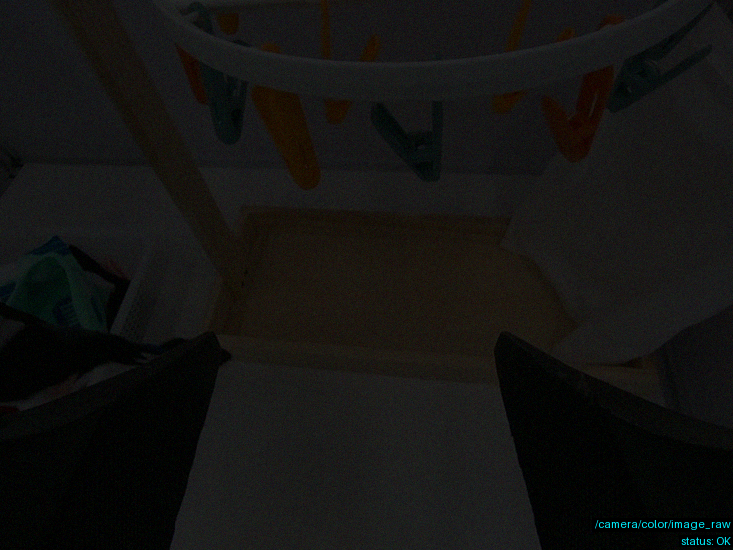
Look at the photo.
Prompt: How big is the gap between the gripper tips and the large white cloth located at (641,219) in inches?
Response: 16.8 inches

